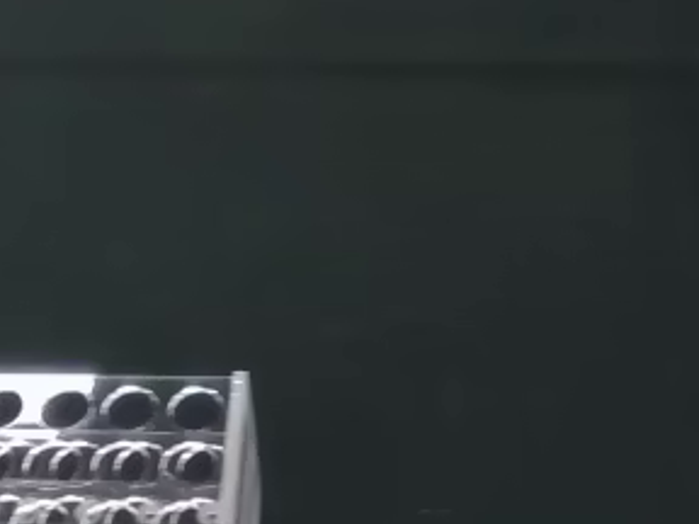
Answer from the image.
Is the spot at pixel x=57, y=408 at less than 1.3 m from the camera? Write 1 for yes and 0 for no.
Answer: 1
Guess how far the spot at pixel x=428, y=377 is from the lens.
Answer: 0.632 m
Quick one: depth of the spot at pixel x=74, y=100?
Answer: 0.760 m
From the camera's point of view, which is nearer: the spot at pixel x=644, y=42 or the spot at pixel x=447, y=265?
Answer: the spot at pixel x=447, y=265
